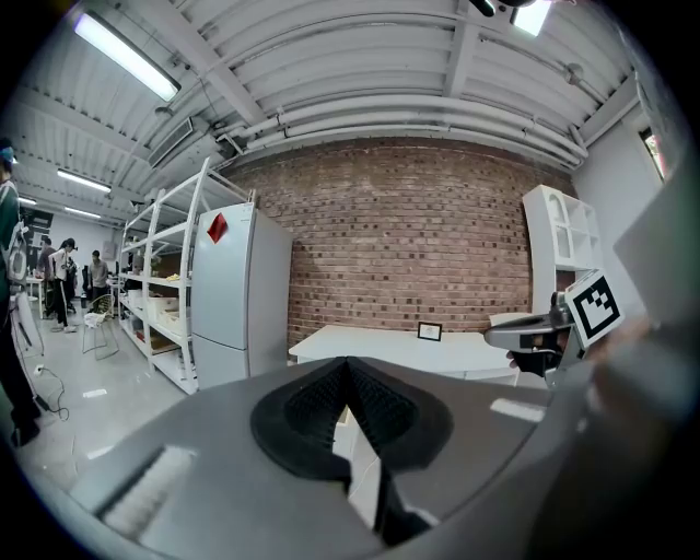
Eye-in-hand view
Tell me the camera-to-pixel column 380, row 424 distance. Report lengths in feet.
0.2 ft
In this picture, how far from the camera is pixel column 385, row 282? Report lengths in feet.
4.2 ft
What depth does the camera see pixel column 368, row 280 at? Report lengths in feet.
4.3 ft
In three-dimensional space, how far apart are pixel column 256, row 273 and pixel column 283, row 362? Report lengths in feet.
2.7 ft
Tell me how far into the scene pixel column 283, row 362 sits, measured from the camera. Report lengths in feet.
4.2 ft
